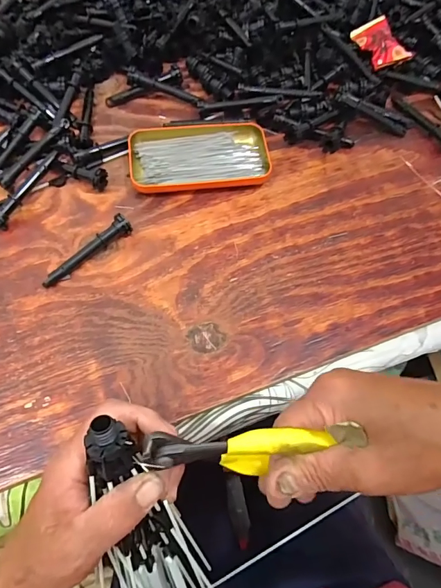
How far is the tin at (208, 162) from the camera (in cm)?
42.6
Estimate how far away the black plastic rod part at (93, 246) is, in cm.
37.7
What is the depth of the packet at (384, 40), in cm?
49.6
